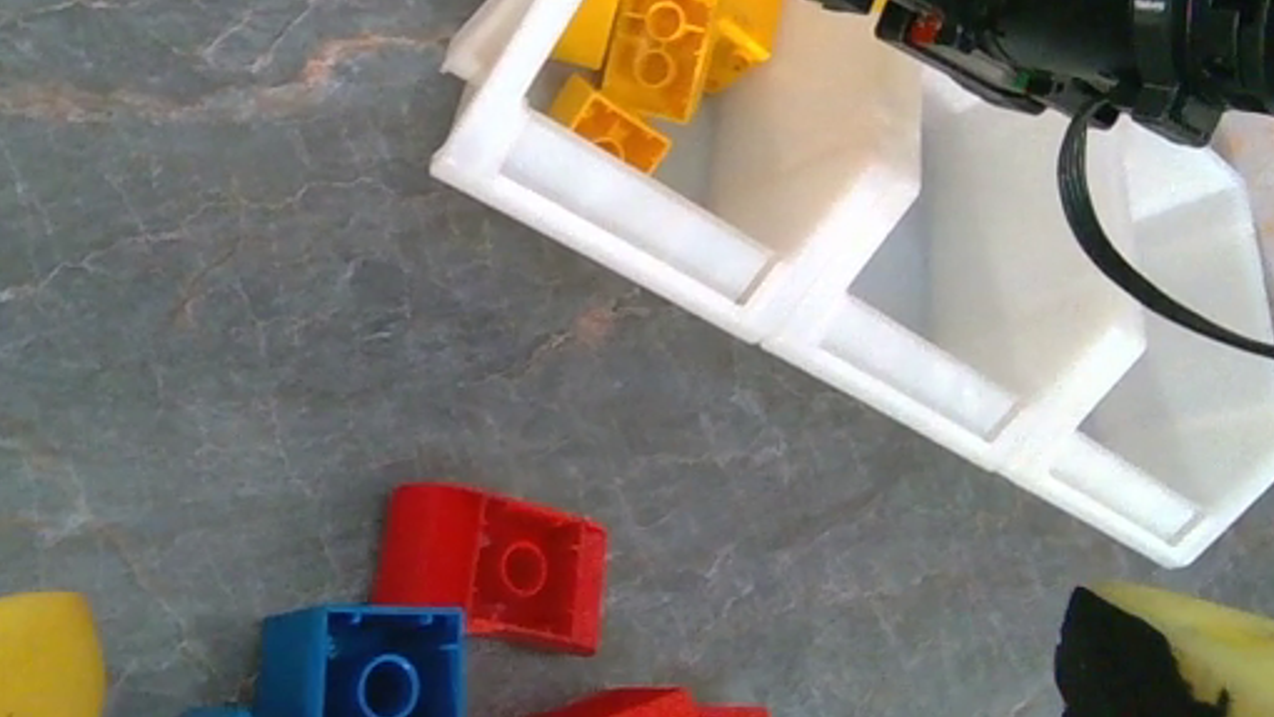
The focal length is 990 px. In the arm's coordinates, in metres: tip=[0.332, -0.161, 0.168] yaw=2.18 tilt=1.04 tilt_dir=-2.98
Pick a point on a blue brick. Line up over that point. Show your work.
Blue brick: pixel (358, 690)
Where the gripper would land: (150, 690)
Offset right in the picture ≈ 0.030 m
Offset up in the picture ≈ 0.000 m
Picture right, in the arm's axes = (cos(yaw), sin(yaw)) = (cos(2.18), sin(2.18)) = (-0.572, 0.820)
Picture up, in the arm's axes = (-sin(yaw), cos(yaw)) = (-0.820, -0.572)
Move = offset right × picture right + offset up × picture up = 0.030 × (-0.572, 0.820) + 0.000 × (-0.820, -0.572) = (-0.017, 0.025) m
Target = tip + move = (0.332, -0.161) + (-0.017, 0.025) = (0.315, -0.136) m
Distance to move = √((-0.017)² + 0.025²) = 0.030 m
Already lined up (within 0.02 m)? 0.030 ≥ 0.02, so no
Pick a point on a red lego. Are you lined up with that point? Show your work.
Red lego: pixel (518, 565)
Where the gripper would land: (150, 690)
Offset right in the picture ≈ 0.081 m
Offset up in the picture ≈ 0.030 m
Picture right, in the arm's axes = (cos(yaw), sin(yaw)) = (cos(2.18), sin(2.18)) = (-0.572, 0.820)
Picture up, in the arm's axes = (-sin(yaw), cos(yaw)) = (-0.820, -0.572)
Move = offset right × picture right + offset up × picture up = 0.081 × (-0.572, 0.820) + 0.030 × (-0.820, -0.572) = (-0.071, 0.049) m
Target = tip + move = (0.332, -0.161) + (-0.071, 0.049) = (0.261, -0.112) m
Distance to move = √((-0.071)² + 0.049²) = 0.086 m
Lined up (within 0.02 m)? 0.086 ≥ 0.02, so no
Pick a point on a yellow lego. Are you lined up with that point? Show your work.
Yellow lego: pixel (575, 98)
Where the gripper would land: (150, 690)
Offset right in the picture ≈ 0.094 m
Offset up in the picture ≈ 0.175 m
Picture right, in the arm's axes = (cos(yaw), sin(yaw)) = (cos(2.18), sin(2.18)) = (-0.572, 0.820)
Picture up, in the arm's axes = (-sin(yaw), cos(yaw)) = (-0.820, -0.572)
Move = offset right × picture right + offset up × picture up = 0.094 × (-0.572, 0.820) + 0.175 × (-0.820, -0.572) = (-0.197, -0.023) m
Target = tip + move = (0.332, -0.161) + (-0.197, -0.023) = (0.135, -0.184) m
Distance to move = √((-0.197)² + (-0.023)²) = 0.198 m
Lined up (within 0.02 m)? 0.198 ≥ 0.02, so no
